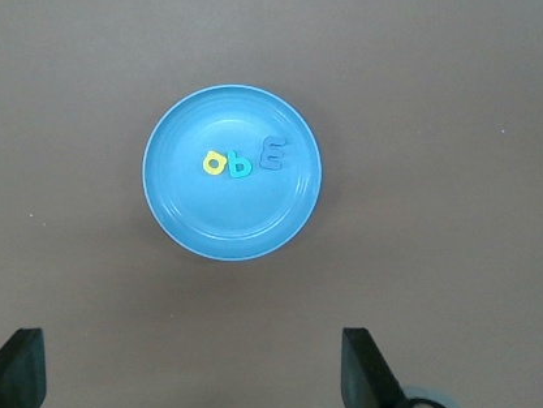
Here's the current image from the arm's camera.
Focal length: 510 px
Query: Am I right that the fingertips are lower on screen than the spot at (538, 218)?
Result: Yes.
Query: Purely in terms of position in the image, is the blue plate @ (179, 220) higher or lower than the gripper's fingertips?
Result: Higher.
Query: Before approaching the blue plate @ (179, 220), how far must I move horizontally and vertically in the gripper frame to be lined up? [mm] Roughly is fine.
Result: 44 mm left, 54 mm down.
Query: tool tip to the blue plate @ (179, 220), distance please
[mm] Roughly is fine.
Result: 409 mm.
